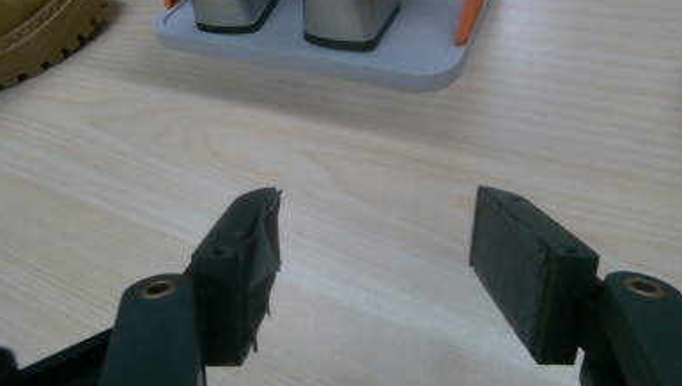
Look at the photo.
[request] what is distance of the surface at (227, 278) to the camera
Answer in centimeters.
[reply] It's roughly 6.7 centimeters from the lens.
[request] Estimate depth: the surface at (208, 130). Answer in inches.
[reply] Depth: 9.2 inches.
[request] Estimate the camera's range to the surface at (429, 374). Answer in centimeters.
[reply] About 13.9 centimeters from the camera.
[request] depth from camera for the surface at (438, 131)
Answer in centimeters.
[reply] The surface at (438, 131) sits about 20.3 centimeters away.
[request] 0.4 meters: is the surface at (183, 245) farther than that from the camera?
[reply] no
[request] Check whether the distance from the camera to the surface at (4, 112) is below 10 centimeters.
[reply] no
